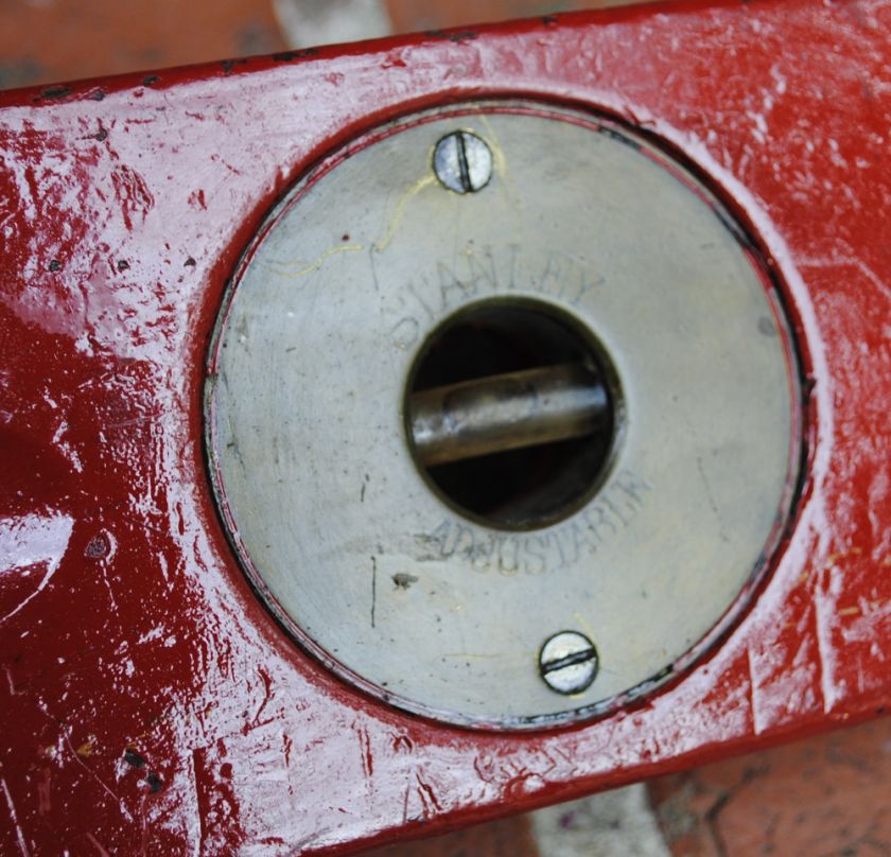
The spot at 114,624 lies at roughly 12.8 centimetres from the camera.
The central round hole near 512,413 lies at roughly 14.5 centimetres from the camera.
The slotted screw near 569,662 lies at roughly 13.5 centimetres from the camera.
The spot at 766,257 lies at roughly 14.0 centimetres from the camera.
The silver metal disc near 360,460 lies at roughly 13.3 centimetres from the camera.
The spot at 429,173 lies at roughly 13.6 centimetres from the camera.
